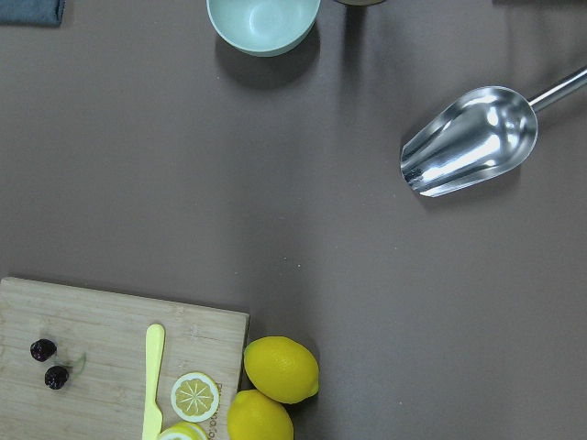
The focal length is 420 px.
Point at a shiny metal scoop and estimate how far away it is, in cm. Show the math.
Position in the image: (486, 133)
Edges: (482, 87), (511, 167)
Apparent size = √((511 − 482)² + (167 − 87)²) = 85 px
Real size ≈ 9.5 cm
Depth = focal length × real size / apparent size = 420 × 9.5 / 85 = 46.9 cm
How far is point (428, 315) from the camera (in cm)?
49.8
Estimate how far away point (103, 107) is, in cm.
56.5
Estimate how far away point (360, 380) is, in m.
0.503
